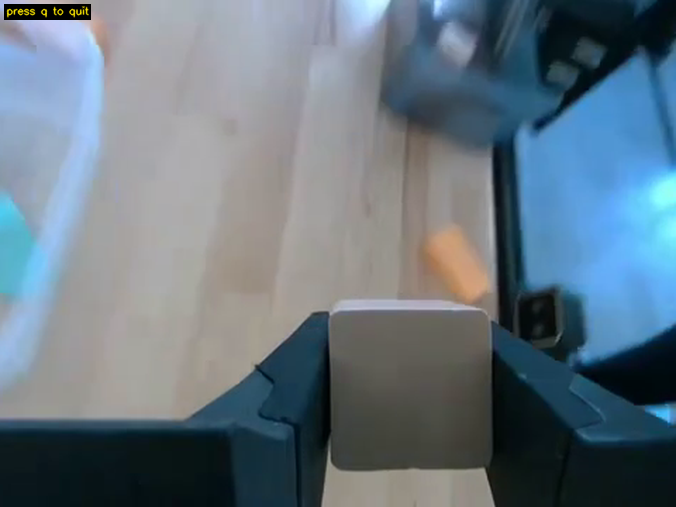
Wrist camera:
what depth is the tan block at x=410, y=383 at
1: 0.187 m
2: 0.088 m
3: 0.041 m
2

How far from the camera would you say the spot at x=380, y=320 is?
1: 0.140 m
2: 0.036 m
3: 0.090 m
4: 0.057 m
3

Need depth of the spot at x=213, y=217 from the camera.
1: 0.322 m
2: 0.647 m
1

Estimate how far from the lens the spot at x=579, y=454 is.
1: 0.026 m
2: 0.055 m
2

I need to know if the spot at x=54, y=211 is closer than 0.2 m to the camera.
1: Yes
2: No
2

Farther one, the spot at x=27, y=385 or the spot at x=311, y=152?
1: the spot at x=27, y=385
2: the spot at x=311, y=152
2

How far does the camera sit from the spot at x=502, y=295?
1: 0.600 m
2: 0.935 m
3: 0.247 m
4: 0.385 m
4

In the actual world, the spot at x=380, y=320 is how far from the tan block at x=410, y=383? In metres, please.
0.014 m

